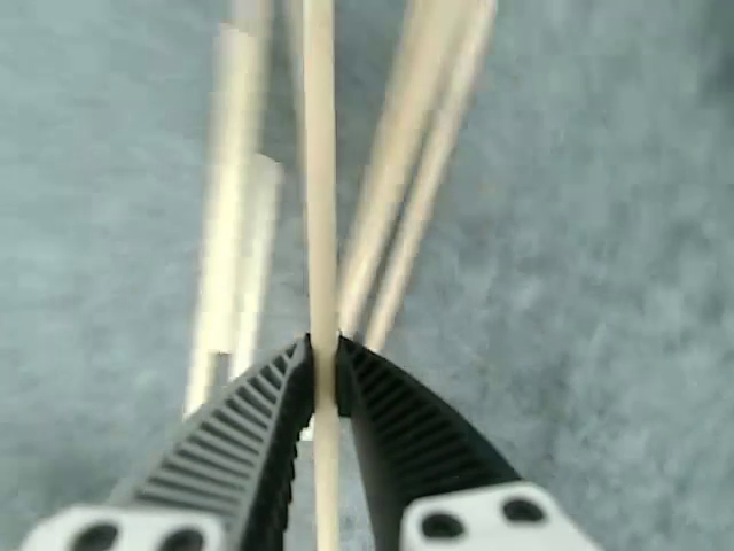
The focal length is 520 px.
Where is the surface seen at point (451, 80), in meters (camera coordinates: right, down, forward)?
(0.031, -0.071, 0.188)

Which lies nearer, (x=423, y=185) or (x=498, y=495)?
(x=498, y=495)

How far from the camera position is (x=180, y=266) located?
8.55 inches

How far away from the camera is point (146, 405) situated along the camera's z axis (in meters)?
0.228

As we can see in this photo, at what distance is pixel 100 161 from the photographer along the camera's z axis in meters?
0.218

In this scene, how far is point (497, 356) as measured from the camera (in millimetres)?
200

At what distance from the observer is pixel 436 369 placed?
0.204 metres

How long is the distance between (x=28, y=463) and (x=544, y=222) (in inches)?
9.95

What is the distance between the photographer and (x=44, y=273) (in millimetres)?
229

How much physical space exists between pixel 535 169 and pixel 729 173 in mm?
66

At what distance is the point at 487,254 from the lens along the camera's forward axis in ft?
0.644

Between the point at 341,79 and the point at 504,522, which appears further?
the point at 341,79

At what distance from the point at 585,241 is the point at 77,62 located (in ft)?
0.704

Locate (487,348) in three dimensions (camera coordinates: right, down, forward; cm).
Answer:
(4.8, 2.8, 20.0)

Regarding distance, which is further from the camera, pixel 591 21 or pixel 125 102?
pixel 125 102

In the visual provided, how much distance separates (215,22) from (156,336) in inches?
5.12

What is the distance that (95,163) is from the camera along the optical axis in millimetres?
218
